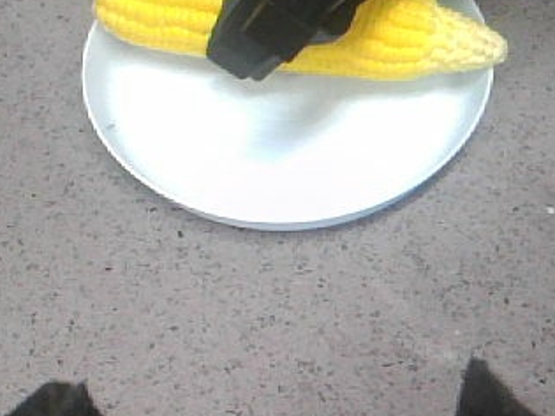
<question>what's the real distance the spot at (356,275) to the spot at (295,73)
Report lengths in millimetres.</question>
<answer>110 mm.</answer>
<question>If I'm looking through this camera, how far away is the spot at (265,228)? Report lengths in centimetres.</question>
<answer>34.8 cm.</answer>
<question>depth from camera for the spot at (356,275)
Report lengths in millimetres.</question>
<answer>349 mm.</answer>
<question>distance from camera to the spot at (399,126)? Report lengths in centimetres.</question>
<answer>38.7 cm.</answer>
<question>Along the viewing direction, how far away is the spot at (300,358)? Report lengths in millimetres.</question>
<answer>329 mm.</answer>
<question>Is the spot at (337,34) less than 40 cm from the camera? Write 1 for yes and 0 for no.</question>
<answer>1</answer>
